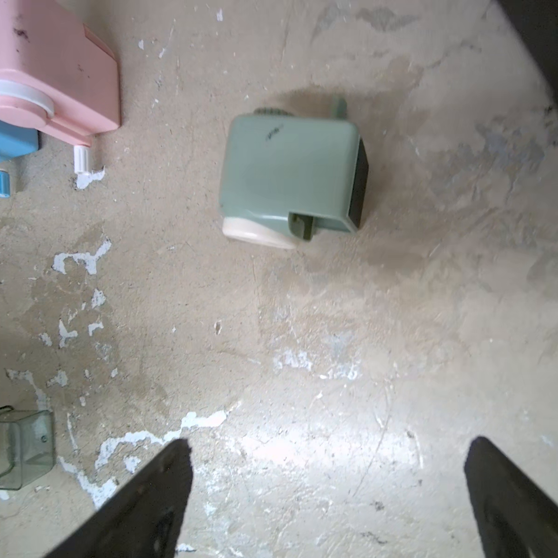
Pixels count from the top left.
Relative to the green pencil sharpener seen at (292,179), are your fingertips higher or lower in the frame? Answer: The fingertips are lower in the frame.
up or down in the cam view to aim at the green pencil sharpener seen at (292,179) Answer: Needs to go up.
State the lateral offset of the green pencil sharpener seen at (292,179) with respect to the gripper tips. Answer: Roughly 2.0 centimetres to the left.
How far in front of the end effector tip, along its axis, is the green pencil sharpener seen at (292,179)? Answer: I'd say 10.9 centimetres.
